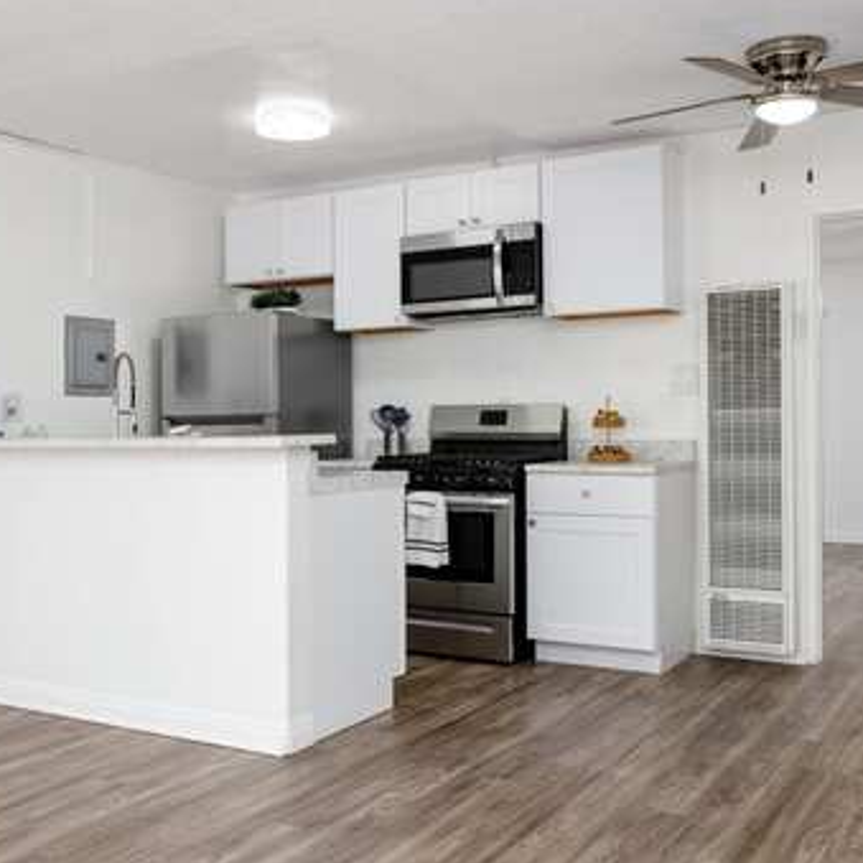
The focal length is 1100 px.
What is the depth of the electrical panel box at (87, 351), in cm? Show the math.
Endpoints: (89, 316), (89, 397)
Actual size ≈ 38.9 cm
Size in pixels = 397 − 316 = 81 px
Depth = focal length × actual size ÷ size in pixels = 1100 × 38.9 ÷ 81 = 528.3 cm
